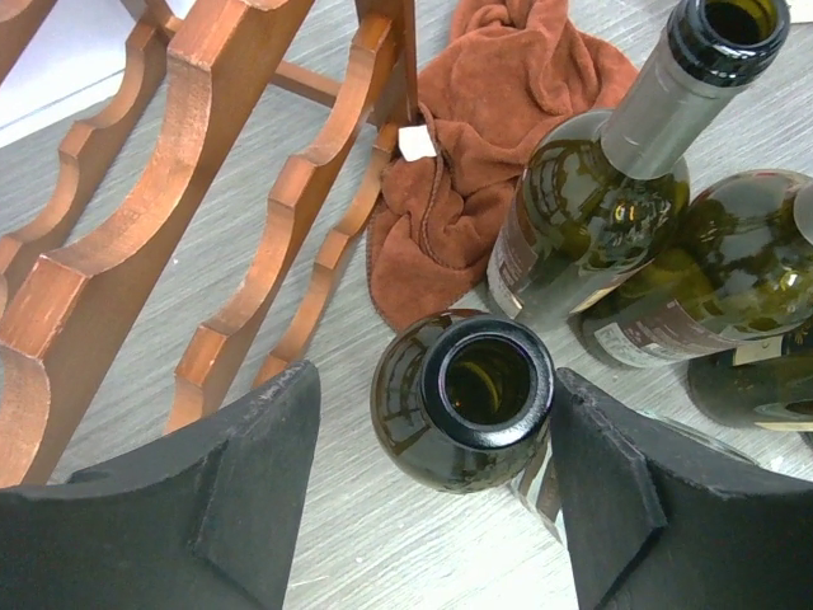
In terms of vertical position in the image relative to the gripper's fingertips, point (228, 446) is further down.
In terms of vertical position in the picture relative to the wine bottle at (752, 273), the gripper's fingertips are further down.
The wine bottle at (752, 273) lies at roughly 8.6 inches from the camera.
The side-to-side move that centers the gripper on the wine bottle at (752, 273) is 5.0 inches right.
